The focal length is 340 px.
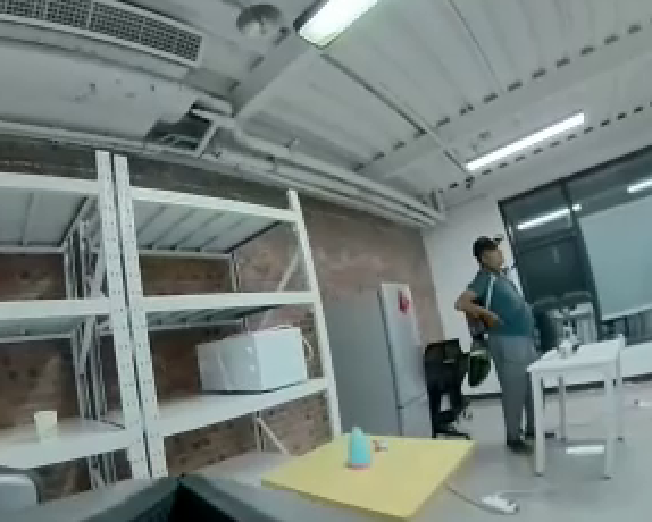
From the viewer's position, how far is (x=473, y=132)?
3335 mm

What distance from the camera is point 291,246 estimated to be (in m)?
2.885

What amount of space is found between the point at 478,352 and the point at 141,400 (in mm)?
2922

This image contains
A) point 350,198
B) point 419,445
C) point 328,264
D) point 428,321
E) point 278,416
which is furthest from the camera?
point 428,321

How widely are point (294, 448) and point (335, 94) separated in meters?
2.615

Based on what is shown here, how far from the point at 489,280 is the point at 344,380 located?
4.685 feet

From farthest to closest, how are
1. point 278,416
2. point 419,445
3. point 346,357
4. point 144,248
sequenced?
point 346,357, point 278,416, point 144,248, point 419,445

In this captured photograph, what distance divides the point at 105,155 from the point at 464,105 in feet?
10.323

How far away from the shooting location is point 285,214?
177.1cm

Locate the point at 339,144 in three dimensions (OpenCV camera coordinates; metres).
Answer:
(0.161, -1.090, 3.340)

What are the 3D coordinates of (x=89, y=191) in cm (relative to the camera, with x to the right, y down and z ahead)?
(-74.7, -26.0, 94.1)

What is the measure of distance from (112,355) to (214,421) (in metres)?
0.737

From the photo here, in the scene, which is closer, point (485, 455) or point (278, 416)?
point (278, 416)

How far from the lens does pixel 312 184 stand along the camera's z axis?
304.1cm

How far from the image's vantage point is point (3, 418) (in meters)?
0.887

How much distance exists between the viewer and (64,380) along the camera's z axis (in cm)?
116.5

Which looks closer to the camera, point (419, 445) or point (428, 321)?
point (419, 445)

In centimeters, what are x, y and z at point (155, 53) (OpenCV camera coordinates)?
(-67.8, -98.0, 133.0)

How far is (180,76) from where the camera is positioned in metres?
1.590

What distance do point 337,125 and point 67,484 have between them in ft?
10.498

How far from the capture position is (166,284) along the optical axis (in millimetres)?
1807

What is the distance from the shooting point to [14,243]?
109.6 centimetres
